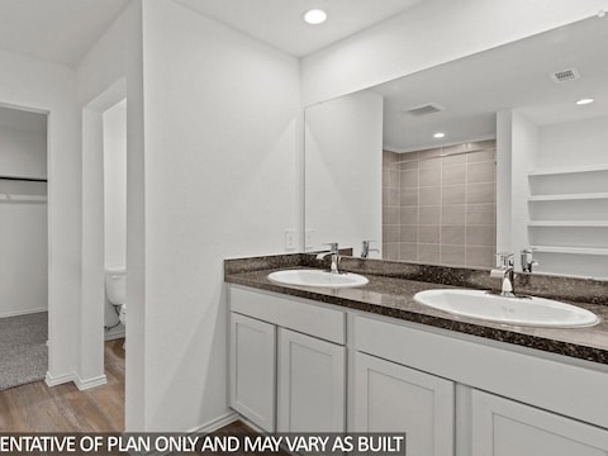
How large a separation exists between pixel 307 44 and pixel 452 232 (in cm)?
146

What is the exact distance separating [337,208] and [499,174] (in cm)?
96

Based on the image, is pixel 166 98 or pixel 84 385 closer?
pixel 166 98

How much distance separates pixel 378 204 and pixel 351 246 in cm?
32

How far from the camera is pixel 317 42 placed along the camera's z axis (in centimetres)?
237

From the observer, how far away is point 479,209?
189 cm

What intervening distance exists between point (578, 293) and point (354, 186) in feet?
4.11

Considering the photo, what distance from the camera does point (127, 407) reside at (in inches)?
76.5

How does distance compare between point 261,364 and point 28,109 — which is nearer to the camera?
point 261,364

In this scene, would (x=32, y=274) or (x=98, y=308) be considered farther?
(x=32, y=274)

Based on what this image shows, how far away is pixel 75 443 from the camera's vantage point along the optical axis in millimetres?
1947

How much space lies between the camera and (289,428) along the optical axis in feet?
6.02

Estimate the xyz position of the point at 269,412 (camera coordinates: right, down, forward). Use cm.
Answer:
(-18, 95, 192)

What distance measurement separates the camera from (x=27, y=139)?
4.38 meters

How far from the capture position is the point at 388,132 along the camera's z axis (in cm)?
223

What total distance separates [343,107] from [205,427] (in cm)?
206

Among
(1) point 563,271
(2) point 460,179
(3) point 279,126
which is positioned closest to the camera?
(1) point 563,271

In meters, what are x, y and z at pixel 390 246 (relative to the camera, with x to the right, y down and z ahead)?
(0.50, 0.11, 2.21)

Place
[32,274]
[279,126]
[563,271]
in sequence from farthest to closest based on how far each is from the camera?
[32,274] > [279,126] > [563,271]

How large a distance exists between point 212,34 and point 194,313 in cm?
155

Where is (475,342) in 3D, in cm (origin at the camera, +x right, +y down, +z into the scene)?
(54, 37, 124)

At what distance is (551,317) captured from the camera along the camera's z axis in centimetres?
146

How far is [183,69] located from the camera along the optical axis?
6.38 feet
